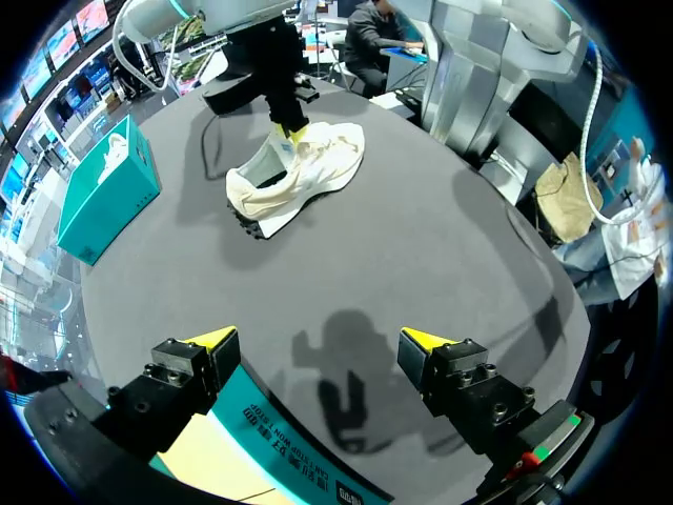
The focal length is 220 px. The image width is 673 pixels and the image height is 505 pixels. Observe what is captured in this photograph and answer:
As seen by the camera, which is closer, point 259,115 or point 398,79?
point 259,115

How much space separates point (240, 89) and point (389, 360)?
14.60 inches

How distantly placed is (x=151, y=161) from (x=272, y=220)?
0.49 m

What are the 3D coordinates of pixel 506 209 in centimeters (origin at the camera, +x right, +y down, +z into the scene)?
(39.9, -9.5, 37.9)

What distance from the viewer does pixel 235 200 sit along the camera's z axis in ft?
0.94

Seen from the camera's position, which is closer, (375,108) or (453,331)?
(453,331)

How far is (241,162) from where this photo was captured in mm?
427

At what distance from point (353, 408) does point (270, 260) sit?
25.4 centimetres

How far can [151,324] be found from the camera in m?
0.29

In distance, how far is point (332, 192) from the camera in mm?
390

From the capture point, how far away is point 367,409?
0.25 metres

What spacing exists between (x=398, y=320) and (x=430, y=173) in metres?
0.31

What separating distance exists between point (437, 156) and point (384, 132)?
0.14 meters

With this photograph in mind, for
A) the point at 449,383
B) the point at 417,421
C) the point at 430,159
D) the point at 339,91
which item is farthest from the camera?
the point at 339,91

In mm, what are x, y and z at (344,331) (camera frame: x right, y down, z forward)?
(21, 112, 296)

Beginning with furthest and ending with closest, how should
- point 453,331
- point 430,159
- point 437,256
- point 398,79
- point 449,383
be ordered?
point 398,79
point 430,159
point 437,256
point 453,331
point 449,383

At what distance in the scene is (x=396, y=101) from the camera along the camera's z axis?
0.90 m

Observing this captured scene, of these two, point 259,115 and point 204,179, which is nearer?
point 204,179

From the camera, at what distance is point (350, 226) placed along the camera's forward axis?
1.186 ft

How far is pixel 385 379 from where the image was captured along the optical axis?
10.52 inches

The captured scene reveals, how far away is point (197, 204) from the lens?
1.265 ft

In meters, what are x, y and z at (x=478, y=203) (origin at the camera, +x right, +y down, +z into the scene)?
(0.314, -0.101, 0.384)

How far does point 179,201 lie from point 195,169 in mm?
91
